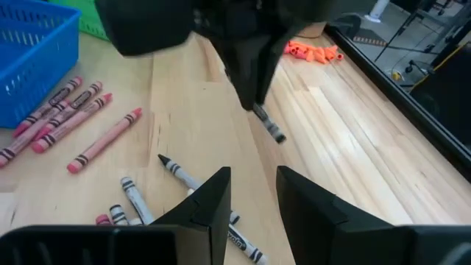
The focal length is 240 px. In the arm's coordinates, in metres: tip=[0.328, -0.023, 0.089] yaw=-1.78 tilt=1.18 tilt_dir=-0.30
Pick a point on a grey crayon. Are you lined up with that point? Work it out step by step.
Grey crayon: pixel (171, 165)
Spot straight below the gripper: (219, 254)
Error right in the image ≈ -0.048 m
Error up in the image ≈ 0.069 m
Image right, in the arm's axes = (cos(yaw), sin(yaw)) = (cos(-1.78), sin(-1.78)) = (-0.208, -0.978)
Image up, in the arm's axes = (-sin(yaw), cos(yaw)) = (0.978, -0.208)
Move = error right · image right + error up · image up = -0.048 · (-0.208, -0.978) + 0.069 · (0.978, -0.208) = (0.077, 0.033) m
Goal = tip + move = (0.328, -0.023) + (0.077, 0.033) = (0.405, 0.010) m
Distance to move = √(0.077² + 0.033²) = 0.084 m
Lined up (within 0.02 m)? 0.084 ≥ 0.02, so no
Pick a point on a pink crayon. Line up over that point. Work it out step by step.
Pink crayon: pixel (98, 146)
Spot straight below the gripper: (219, 254)
Error right in the image ≈ -0.114 m
Error up in the image ≈ 0.079 m
Image right, in the arm's axes = (cos(yaw), sin(yaw)) = (cos(-1.78), sin(-1.78)) = (-0.208, -0.978)
Image up, in the arm's axes = (-sin(yaw), cos(yaw)) = (0.978, -0.208)
Move = error right · image right + error up · image up = -0.114 · (-0.208, -0.978) + 0.079 · (0.978, -0.208) = (0.101, 0.095) m
Goal = tip + move = (0.328, -0.023) + (0.101, 0.095) = (0.429, 0.072) m
Distance to move = √(0.101² + 0.095²) = 0.139 m
Lined up already (within 0.02 m)? 0.139 ≥ 0.02, so no
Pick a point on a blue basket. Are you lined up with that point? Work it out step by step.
Blue basket: pixel (38, 23)
Spot straight below the gripper: (219, 254)
Error right in the image ≈ -0.227 m
Error up in the image ≈ 0.213 m
Image right, in the arm's axes = (cos(yaw), sin(yaw)) = (cos(-1.78), sin(-1.78)) = (-0.208, -0.978)
Image up, in the arm's axes = (-sin(yaw), cos(yaw)) = (0.978, -0.208)
Move = error right · image right + error up · image up = -0.227 · (-0.208, -0.978) + 0.213 · (0.978, -0.208) = (0.256, 0.178) m
Goal = tip + move = (0.328, -0.023) + (0.256, 0.178) = (0.584, 0.155) m
Distance to move = √(0.256² + 0.178²) = 0.312 m
Lined up (within 0.02 m)? 0.312 ≥ 0.02, so no
